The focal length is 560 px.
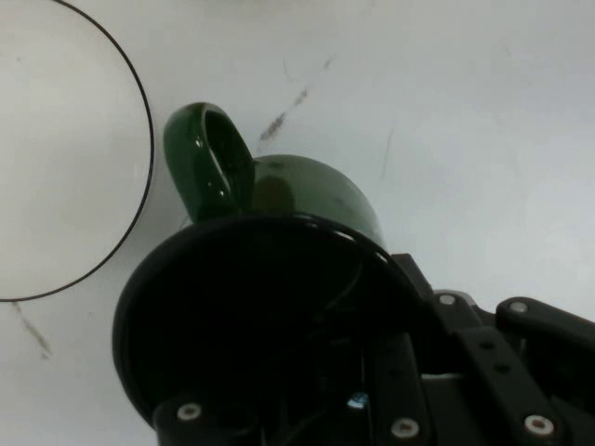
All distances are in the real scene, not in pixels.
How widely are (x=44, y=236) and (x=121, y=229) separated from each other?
0.050 m

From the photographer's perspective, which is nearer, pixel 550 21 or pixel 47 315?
pixel 550 21

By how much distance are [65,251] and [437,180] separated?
23.1cm

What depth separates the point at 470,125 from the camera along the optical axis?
32.8 cm

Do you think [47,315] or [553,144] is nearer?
[553,144]

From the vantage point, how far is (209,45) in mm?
344

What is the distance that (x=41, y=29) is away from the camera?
337mm

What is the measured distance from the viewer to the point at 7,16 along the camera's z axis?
333mm

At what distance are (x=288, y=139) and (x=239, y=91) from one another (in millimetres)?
42

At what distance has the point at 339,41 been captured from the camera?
33.6 cm

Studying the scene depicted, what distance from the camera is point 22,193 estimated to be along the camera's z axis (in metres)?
0.354

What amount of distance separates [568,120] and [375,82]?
111 millimetres

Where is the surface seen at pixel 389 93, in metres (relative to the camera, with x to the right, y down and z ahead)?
(0.054, -0.076, 0.333)

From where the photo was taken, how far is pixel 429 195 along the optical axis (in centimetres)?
33.2

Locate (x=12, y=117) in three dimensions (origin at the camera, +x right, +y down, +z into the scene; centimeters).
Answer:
(-17.8, -6.5, 35.3)

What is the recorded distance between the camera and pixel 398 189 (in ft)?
1.094
